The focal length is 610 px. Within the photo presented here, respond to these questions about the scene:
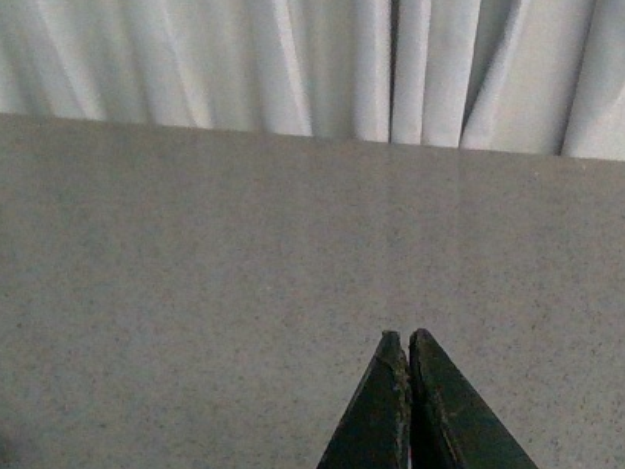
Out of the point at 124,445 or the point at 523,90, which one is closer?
the point at 124,445

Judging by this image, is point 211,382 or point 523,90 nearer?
point 211,382

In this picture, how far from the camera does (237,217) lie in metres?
0.542

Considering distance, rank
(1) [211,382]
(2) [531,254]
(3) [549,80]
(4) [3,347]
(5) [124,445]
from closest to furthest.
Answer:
1. (5) [124,445]
2. (1) [211,382]
3. (4) [3,347]
4. (2) [531,254]
5. (3) [549,80]

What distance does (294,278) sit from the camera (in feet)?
1.537

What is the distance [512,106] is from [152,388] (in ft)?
1.360

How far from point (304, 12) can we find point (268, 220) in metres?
0.216

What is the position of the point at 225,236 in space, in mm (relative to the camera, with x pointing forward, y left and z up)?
(521, 72, -1)

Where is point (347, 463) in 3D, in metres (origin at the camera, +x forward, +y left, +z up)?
(0.070, -0.004, -0.026)

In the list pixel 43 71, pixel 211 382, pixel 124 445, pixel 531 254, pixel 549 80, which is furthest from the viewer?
pixel 43 71

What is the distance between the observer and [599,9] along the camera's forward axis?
496 millimetres

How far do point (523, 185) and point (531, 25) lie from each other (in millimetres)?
144

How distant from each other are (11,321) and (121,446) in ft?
0.500

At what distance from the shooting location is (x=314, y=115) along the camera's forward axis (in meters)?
0.663

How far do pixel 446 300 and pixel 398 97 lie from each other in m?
0.248

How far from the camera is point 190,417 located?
37.0 cm

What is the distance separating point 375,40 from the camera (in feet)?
1.851

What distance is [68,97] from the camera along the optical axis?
2.374 ft

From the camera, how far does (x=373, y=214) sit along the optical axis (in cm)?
53.1

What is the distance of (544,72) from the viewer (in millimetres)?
558

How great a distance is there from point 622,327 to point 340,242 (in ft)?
0.725

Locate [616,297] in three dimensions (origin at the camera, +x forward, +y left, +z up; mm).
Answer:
(423, -219, -45)

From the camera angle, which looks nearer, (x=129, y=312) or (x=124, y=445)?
(x=124, y=445)
